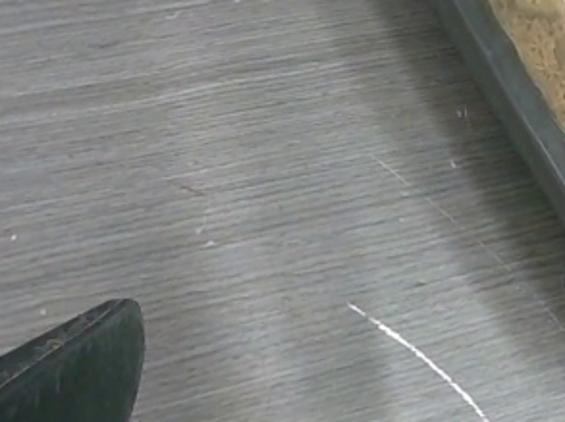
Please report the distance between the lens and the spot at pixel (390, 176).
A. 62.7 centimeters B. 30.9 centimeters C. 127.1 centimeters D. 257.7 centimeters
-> B.
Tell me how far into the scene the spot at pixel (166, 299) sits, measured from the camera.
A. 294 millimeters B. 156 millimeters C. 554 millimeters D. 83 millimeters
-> A.
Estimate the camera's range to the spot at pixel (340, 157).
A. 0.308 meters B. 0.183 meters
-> A.
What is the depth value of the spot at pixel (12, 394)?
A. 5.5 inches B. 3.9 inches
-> B.
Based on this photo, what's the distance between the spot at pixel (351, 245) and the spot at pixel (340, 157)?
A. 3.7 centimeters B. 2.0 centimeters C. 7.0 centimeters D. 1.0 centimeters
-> A.
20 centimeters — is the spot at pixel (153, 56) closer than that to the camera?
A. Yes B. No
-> B.
